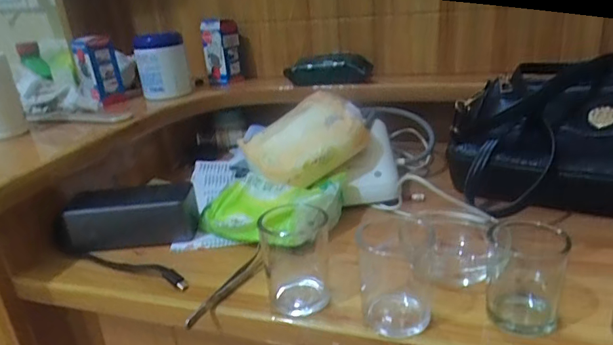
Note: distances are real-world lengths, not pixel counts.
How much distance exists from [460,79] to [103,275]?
1.850ft

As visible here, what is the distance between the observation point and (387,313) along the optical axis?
364 mm

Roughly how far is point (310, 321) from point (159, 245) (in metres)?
0.202

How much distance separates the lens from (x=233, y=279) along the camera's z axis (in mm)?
416

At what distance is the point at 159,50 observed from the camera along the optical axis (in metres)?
0.663

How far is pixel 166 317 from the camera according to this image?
413mm

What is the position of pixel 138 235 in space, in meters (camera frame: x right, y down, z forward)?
(-0.175, 0.065, 0.490)

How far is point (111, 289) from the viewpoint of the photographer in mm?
427

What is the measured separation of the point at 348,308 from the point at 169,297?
0.516 ft

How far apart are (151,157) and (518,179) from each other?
472 mm

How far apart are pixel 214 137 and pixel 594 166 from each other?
1.682ft

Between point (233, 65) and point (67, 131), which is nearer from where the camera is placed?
point (67, 131)

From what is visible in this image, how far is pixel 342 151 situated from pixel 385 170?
0.213 feet

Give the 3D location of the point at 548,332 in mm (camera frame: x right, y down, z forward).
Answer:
(169, 112, 329)

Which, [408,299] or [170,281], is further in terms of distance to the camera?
[170,281]

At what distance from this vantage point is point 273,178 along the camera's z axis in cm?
51.1

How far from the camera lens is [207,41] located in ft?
2.401

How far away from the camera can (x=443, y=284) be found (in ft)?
1.276

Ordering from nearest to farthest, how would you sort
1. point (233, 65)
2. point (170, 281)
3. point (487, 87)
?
point (170, 281) → point (487, 87) → point (233, 65)

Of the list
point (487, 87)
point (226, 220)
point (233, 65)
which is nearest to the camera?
point (226, 220)

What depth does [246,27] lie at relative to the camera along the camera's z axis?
2.488ft

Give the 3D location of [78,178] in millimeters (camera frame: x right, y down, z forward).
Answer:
(-271, 7, 558)

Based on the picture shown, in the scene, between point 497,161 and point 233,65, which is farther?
point 233,65
